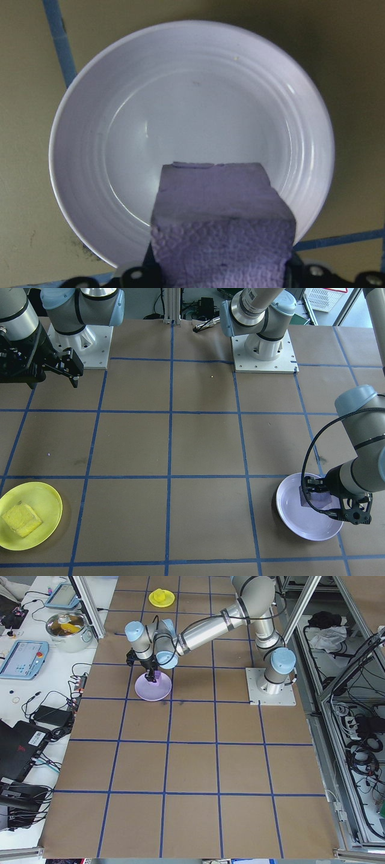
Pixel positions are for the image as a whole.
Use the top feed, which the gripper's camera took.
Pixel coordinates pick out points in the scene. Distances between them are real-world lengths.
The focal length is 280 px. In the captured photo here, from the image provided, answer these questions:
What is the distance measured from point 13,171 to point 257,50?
20.3cm

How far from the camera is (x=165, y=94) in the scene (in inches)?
7.95

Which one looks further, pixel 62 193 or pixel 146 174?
pixel 146 174

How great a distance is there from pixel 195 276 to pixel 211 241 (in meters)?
0.018

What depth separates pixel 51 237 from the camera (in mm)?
235

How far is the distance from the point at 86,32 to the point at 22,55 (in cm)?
4.8

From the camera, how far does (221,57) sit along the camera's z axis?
191mm

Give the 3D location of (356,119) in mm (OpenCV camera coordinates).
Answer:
(125, -18, 217)

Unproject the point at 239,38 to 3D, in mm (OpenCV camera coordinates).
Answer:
(28, -66, 177)

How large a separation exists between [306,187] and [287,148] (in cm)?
3.3

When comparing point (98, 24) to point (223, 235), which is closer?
point (223, 235)

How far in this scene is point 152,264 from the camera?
12.0 centimetres

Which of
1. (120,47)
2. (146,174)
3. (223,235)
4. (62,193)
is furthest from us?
(146,174)

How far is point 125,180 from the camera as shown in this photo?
219 mm

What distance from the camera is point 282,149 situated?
0.712 feet

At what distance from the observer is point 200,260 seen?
0.379 feet

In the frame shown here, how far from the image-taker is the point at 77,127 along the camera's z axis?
0.633ft
